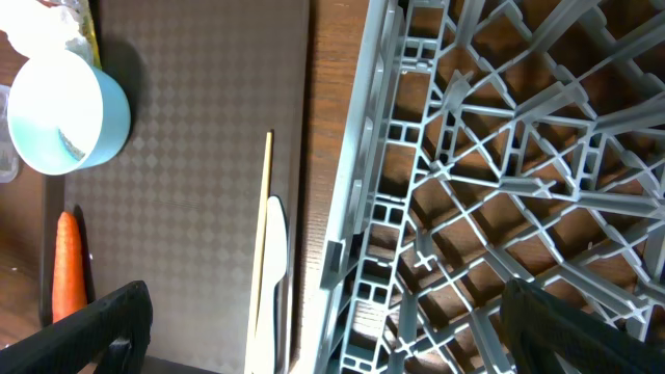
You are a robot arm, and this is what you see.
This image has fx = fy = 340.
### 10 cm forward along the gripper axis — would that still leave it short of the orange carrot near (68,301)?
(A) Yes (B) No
A

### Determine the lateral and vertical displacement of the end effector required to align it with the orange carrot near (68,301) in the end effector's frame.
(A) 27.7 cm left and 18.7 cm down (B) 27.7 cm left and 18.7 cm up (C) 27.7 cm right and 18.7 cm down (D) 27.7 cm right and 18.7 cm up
A

